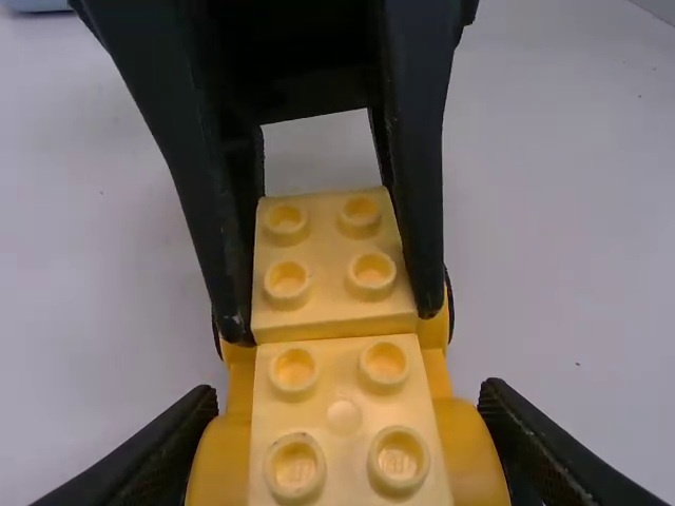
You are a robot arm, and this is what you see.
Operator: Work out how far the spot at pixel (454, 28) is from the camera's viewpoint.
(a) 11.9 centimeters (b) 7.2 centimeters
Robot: b
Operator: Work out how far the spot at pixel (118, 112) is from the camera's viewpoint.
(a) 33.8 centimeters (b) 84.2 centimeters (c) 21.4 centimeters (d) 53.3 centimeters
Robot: c
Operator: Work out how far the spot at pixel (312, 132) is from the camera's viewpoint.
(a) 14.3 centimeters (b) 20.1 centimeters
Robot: b
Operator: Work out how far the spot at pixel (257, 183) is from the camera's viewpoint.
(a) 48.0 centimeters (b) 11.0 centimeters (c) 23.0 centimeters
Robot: b
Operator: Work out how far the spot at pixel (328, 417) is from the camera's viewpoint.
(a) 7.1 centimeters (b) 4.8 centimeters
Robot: a
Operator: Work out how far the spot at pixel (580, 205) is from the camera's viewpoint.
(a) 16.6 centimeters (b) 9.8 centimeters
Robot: a
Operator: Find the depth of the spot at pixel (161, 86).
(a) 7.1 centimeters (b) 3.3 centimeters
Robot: a
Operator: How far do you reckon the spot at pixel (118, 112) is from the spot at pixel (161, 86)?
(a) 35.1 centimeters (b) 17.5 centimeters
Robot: b
